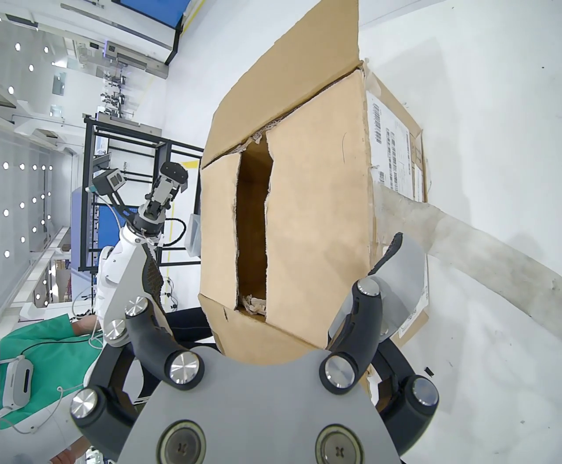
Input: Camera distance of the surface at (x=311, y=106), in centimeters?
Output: The depth of the surface at (x=311, y=106) is 19.6 centimeters.
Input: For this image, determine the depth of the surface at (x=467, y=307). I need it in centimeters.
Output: Looking through the camera, the surface at (x=467, y=307) is about 21.1 centimeters away.
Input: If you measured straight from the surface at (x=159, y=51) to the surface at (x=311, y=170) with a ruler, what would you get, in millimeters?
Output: Going straight from the surface at (x=159, y=51) to the surface at (x=311, y=170) covers 4862 millimeters.
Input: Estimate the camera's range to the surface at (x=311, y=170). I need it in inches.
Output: In this image, the depth of the surface at (x=311, y=170) is roughly 7.7 inches.
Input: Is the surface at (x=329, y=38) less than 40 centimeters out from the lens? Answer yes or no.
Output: yes
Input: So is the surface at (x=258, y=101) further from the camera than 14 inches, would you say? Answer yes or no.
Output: no
